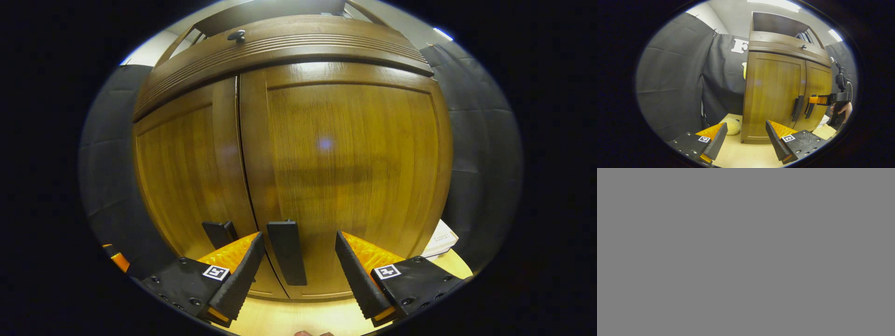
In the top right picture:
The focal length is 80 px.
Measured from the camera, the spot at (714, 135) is 8.3 cm away.
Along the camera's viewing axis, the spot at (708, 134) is 8.3 cm out.
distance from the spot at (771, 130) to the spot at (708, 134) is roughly 10.5 cm
